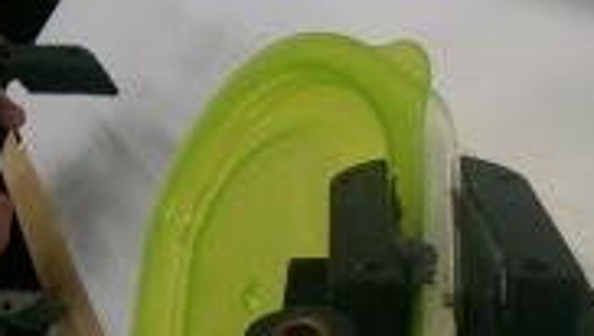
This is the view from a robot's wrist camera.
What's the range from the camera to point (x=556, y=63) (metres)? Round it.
0.19 metres
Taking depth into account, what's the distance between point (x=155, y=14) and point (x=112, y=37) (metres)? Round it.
0.04 metres
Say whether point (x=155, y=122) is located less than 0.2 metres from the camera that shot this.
nope
